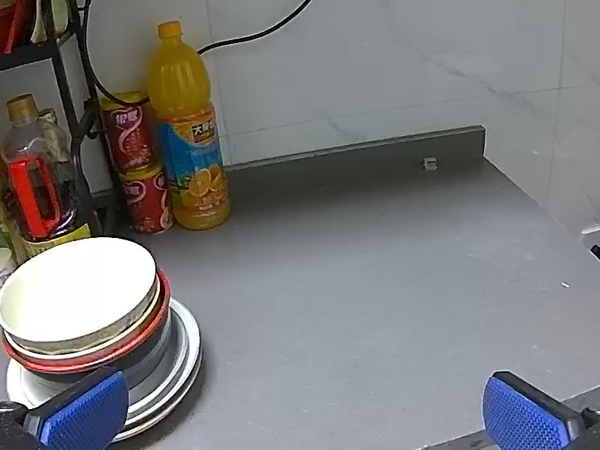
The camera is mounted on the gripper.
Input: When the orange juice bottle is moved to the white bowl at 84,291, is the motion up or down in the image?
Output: Down
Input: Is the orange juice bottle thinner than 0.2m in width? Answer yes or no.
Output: Yes
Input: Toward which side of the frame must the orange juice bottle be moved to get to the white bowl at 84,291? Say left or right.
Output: Left
